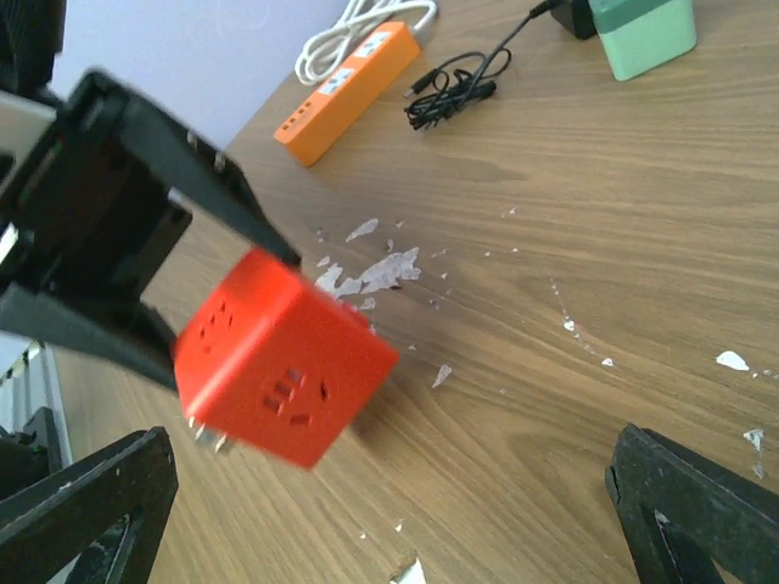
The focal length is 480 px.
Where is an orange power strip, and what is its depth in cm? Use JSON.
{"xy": [387, 51], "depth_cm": 43.4}
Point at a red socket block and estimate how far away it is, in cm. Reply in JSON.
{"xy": [280, 364], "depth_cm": 16.3}
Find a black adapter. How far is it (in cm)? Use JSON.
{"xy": [577, 24], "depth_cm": 29.8}
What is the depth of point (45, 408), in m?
0.47
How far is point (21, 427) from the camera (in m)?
0.50
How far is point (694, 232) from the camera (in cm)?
18.8
